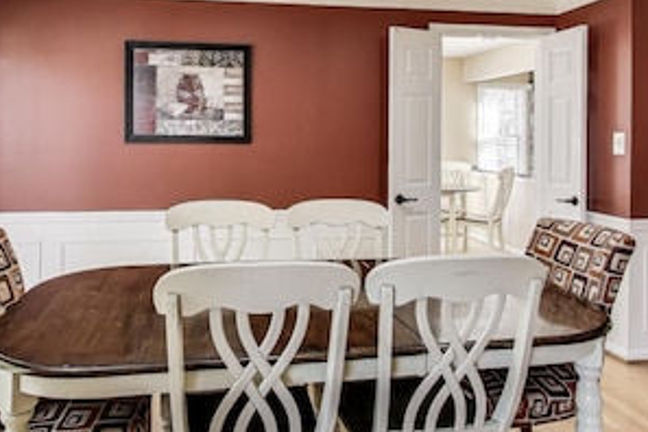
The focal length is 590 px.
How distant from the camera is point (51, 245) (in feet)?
11.4

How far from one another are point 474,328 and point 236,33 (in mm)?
2571

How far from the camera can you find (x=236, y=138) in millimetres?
3652

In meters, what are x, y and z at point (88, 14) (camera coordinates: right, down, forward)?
(-1.43, -1.22, 3.38)

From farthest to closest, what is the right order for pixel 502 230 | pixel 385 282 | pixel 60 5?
pixel 502 230 > pixel 60 5 > pixel 385 282

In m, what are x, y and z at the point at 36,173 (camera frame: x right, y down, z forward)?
(-1.74, -0.26, 3.43)

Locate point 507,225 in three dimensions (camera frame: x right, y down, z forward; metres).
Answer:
(2.06, 0.08, 6.82)

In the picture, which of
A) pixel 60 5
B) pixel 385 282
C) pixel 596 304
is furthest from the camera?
pixel 60 5

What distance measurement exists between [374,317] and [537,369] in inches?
24.3

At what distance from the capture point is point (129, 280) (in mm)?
2211

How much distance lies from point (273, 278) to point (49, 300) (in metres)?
1.00

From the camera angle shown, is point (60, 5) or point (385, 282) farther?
point (60, 5)

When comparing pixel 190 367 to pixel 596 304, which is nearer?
pixel 190 367

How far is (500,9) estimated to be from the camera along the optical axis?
3969mm

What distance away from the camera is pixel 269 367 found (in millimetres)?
1459

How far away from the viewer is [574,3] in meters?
3.85

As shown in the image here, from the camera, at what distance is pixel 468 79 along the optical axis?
25.4 ft

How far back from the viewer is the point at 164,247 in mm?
3616

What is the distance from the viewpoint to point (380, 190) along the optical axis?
3.90 m

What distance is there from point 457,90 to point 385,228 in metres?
5.61

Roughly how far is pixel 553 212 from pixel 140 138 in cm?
270

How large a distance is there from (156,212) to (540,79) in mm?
2730
